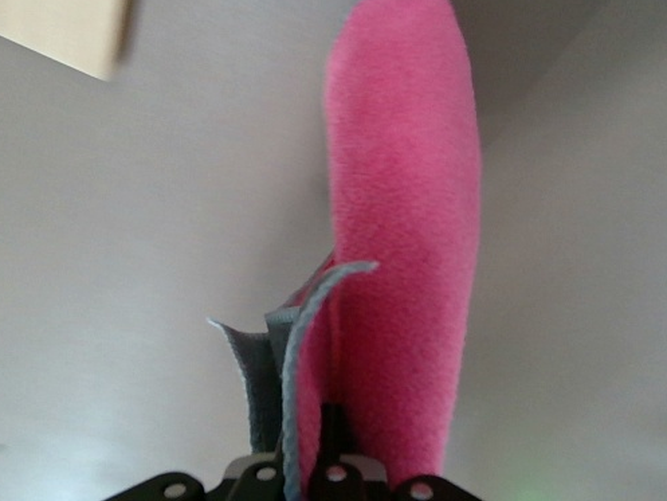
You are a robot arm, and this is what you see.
how far away is the spot located at 401,190 from the camera in this shot
(in cm) Round it. Leave out the unit.
17
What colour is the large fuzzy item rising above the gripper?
Bright pink
What's the camera's distance to point 609,7, in cm? Round it. Leave out the unit.
23
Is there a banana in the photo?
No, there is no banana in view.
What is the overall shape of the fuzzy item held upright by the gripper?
Long with a rounded top
